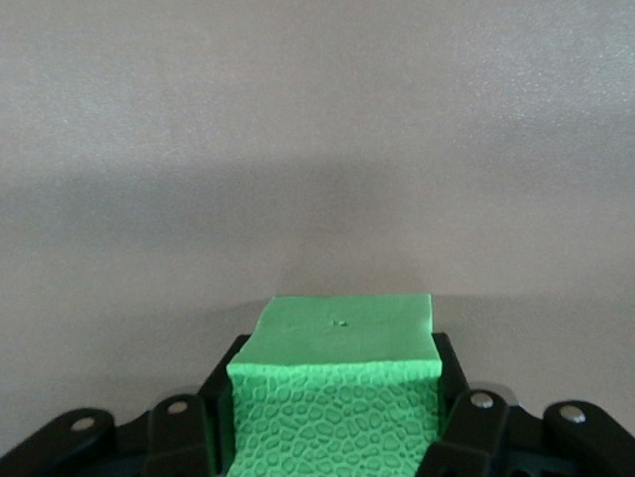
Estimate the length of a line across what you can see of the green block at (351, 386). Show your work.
True span ~ 5.4 cm
Edges: (233, 386), (436, 386)
Span in the image = 436 - 233 = 203 px
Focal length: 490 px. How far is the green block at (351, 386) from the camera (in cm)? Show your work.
Depth = focal length * true span / span in the image = 490 * 5.4 / 203 = 13.0 cm
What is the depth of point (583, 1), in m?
0.172
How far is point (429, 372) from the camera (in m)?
0.127
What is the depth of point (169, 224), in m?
0.185
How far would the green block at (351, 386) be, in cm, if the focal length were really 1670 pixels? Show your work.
Depth = focal length * true span / span in the image = 1670 * 5.4 / 203 = 44.4 cm
